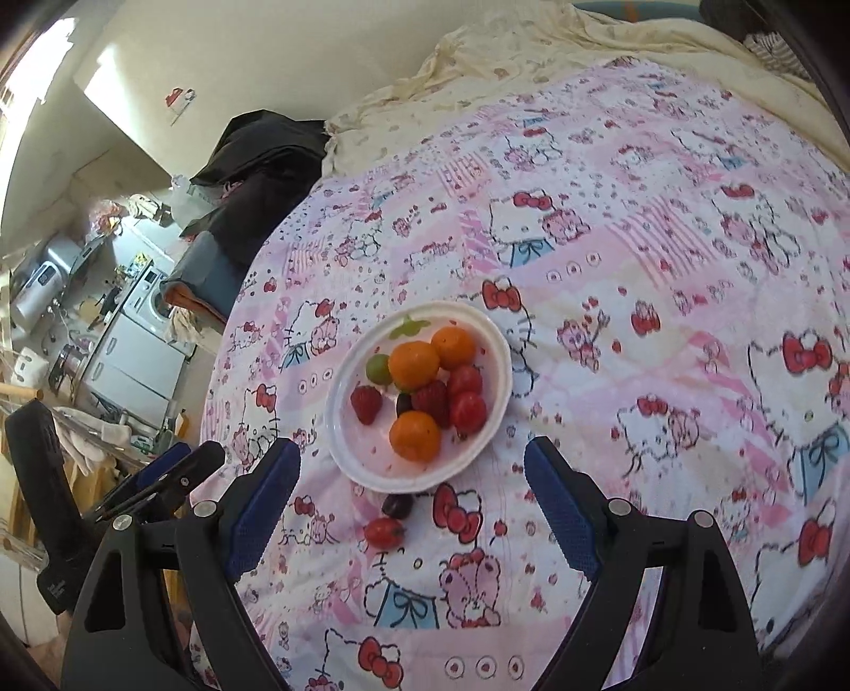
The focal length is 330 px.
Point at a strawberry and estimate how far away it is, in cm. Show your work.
Pixel: (367, 402)
Opposite edges: (357, 417), (374, 387)
Apparent size = √((374 - 357)² + (417 - 387)²) = 34 px
True size ≈ 3.5 cm
Distance from the camera = focal length · true size / apparent size = 330 · 3.5 / 34 = 34.0 cm
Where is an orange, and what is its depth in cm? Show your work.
Pixel: (414, 435)
Opposite edges: (389, 433), (440, 439)
Apparent size = √((440 - 389)² + (439 - 433)²) = 51 px
True size ≈ 4.3 cm
Distance from the camera = focal length · true size / apparent size = 330 · 4.3 / 51 = 27.8 cm
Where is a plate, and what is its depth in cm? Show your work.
Pixel: (361, 449)
Opposite edges: (348, 476), (488, 318)
Apparent size = √((488 - 348)² + (476 - 318)²) = 211 px
True size ≈ 19.5 cm
Distance from the camera = focal length · true size / apparent size = 330 · 19.5 / 211 = 30.5 cm
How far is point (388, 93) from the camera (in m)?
1.077
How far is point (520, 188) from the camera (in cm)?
37.6
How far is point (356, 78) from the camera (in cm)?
108.4
